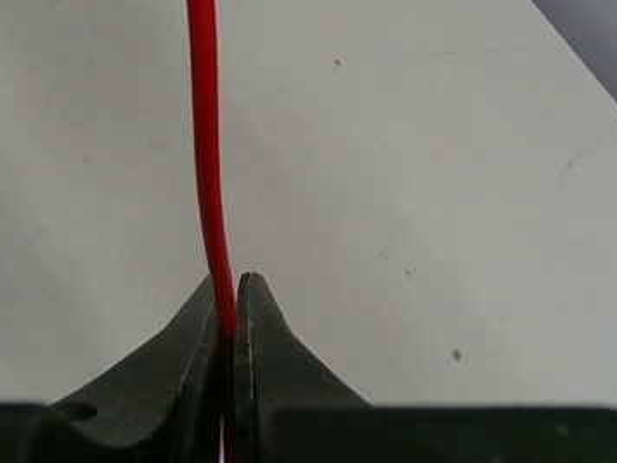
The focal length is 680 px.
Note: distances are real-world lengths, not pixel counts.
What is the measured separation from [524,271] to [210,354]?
1.220 ft

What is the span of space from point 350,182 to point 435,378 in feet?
0.428

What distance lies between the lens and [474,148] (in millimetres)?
463

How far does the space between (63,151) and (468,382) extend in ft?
0.920

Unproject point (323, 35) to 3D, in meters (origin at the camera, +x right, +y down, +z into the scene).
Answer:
(0.010, -0.136, 0.471)

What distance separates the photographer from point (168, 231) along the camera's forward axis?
403mm

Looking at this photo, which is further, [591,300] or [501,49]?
[501,49]

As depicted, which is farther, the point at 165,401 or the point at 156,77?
the point at 156,77

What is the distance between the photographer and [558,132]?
481 mm

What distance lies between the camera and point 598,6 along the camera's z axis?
0.488 metres

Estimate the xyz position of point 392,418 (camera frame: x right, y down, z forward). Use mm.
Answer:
(4, 9, 34)

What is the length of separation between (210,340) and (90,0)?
15.94 inches

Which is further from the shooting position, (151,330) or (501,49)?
(501,49)

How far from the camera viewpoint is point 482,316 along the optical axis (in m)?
0.424

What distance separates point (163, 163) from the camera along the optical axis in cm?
41.7

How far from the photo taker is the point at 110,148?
0.413 metres

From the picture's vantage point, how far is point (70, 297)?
37.8 centimetres

